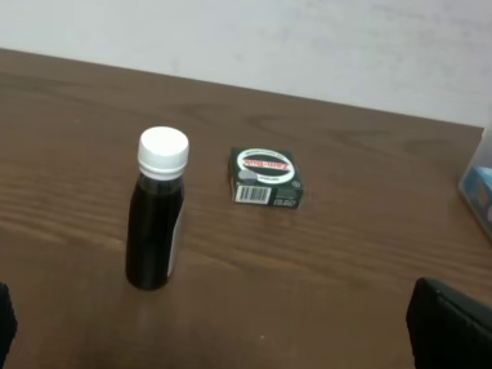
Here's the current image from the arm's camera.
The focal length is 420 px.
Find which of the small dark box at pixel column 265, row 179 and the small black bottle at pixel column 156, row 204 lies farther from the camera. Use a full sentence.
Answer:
Comparing the small dark box at pixel column 265, row 179 with the small black bottle at pixel column 156, row 204, the object at greater depth is the small dark box.
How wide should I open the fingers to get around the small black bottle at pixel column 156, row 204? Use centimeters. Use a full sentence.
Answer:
In reality, the small black bottle at pixel column 156, row 204 is 3 cm wide.
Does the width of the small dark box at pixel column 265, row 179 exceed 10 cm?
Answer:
Nope
